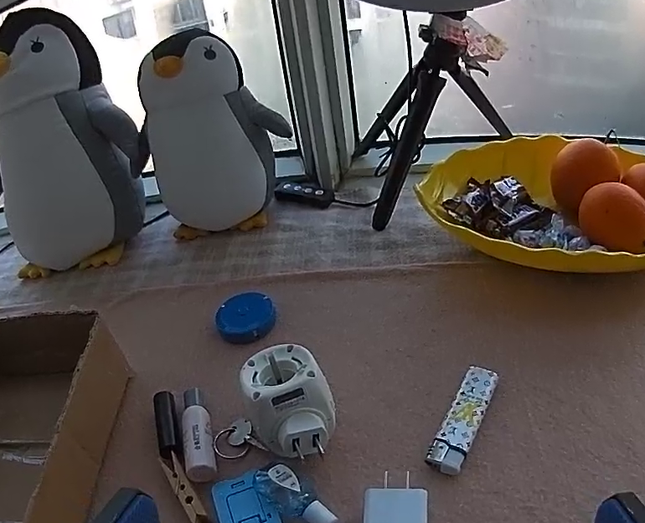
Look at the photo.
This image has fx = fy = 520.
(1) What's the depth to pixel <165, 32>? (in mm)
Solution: 530 millimetres
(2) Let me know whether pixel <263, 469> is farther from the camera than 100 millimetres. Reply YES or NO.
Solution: YES
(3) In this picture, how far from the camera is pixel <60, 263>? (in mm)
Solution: 542 millimetres
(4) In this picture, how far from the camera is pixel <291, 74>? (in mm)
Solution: 522 millimetres
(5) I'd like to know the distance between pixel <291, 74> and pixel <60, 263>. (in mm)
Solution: 326 millimetres
